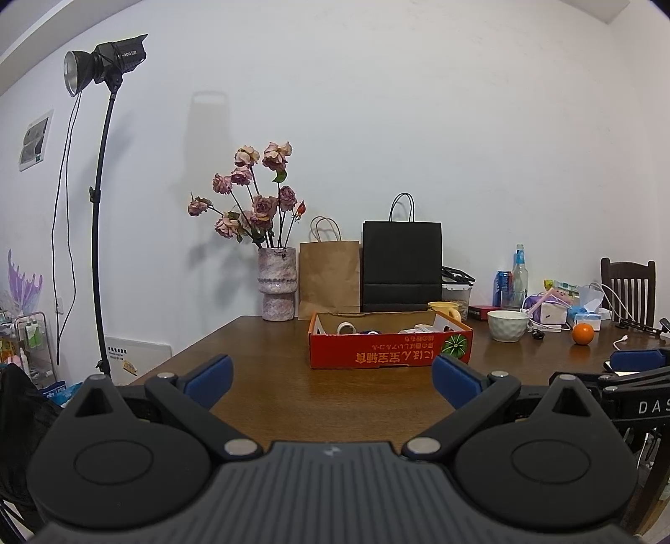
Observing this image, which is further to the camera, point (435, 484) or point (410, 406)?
point (410, 406)

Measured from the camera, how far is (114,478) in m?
0.04

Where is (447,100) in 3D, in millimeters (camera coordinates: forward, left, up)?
(1019, -443, 697)

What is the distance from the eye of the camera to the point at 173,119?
1.09m

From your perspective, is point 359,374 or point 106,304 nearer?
point 359,374

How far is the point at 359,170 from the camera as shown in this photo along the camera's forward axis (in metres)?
1.06

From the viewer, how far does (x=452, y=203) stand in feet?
3.45

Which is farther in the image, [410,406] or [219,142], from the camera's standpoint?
[219,142]

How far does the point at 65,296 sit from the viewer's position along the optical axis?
1189mm

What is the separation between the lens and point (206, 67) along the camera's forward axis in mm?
1063

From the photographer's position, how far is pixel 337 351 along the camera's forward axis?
0.58 m

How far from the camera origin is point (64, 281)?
1.18 meters

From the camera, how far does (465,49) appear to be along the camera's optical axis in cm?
99.1

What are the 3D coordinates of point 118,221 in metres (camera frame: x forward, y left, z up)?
(1.138, 0.957, 0.255)

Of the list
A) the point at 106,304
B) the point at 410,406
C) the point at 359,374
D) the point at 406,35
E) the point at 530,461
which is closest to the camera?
the point at 530,461

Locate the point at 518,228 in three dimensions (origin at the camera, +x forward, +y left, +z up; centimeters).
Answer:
(103.9, -70.8, 19.2)

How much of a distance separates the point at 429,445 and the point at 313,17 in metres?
1.53

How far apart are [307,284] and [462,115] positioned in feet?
2.88

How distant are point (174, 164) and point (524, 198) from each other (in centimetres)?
140.4

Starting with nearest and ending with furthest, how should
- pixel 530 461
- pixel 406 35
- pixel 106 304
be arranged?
pixel 530 461 < pixel 406 35 < pixel 106 304

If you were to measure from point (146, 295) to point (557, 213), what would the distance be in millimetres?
1747

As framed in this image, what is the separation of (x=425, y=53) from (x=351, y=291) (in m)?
1.03

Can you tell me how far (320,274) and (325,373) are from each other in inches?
20.31
